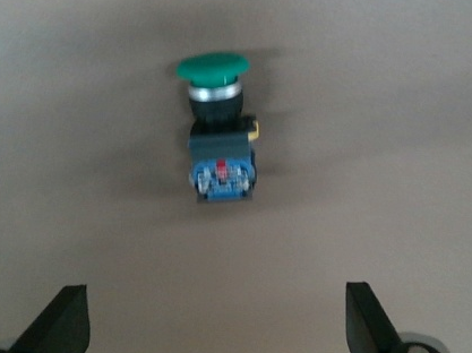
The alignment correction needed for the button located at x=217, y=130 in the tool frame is 4 mm left and 51 mm up.
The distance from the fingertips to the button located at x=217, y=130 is 98 mm.
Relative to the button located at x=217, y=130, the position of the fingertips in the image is lower.
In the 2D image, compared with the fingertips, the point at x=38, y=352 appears lower.
